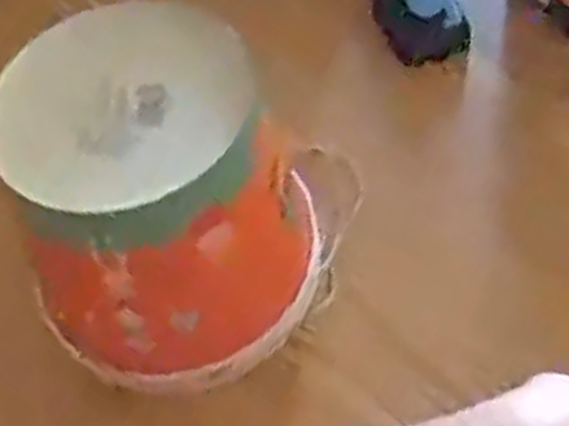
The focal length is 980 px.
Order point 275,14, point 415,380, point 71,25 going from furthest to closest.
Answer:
point 275,14, point 415,380, point 71,25

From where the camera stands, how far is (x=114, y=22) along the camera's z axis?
0.479 metres

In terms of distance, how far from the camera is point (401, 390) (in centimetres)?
52.5

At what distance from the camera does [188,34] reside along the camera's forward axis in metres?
0.475

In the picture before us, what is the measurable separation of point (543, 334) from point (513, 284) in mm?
32

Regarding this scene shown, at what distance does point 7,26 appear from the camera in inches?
33.81

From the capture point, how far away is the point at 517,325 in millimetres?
559

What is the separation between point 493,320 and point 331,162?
5.00 inches

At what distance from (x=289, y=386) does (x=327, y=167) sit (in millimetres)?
130

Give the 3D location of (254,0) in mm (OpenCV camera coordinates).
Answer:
(-27, -190, 870)

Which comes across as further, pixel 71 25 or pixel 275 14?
pixel 275 14

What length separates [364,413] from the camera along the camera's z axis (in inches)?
20.34

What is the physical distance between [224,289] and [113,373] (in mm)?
75

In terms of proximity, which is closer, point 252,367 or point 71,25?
point 71,25

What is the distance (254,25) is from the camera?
2.922 feet

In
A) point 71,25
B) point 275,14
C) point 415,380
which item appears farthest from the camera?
point 275,14

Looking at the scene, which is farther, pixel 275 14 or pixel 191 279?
pixel 275 14

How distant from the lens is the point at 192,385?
0.530 m

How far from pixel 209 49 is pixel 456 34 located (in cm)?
23.1

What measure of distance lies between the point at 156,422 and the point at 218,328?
0.061m

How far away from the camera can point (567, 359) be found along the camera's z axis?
0.548 metres

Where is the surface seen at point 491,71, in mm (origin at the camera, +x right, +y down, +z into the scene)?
(133, -91, 637)

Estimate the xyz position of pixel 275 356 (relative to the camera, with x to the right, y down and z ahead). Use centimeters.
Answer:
(-0.5, 7.7, 53.5)
